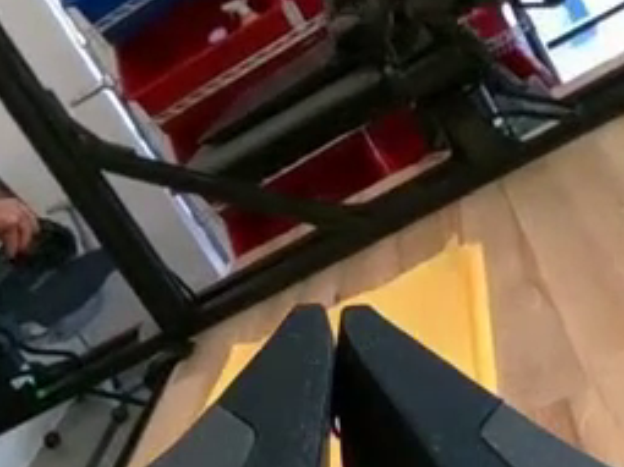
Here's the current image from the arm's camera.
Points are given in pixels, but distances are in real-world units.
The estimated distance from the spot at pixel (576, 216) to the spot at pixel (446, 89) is 209 mm.
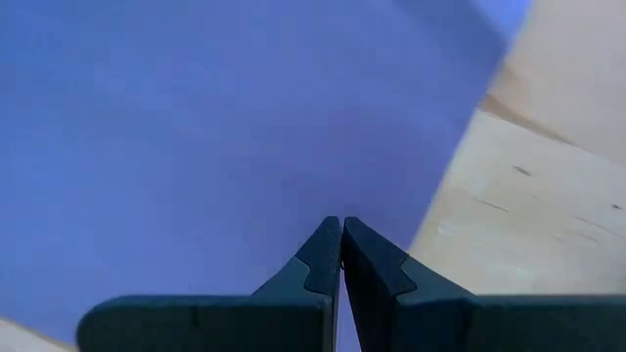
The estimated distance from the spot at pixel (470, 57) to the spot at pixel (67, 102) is 151 mm.
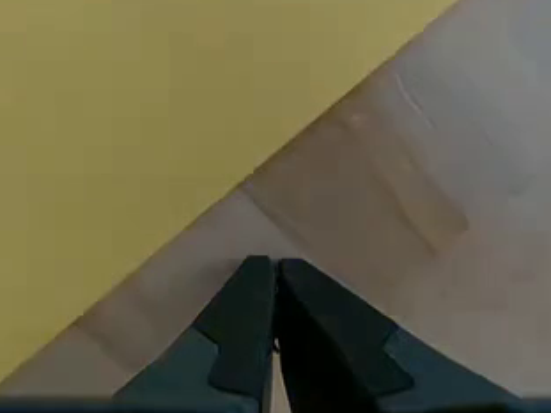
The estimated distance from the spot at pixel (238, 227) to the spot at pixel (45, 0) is 51 mm.
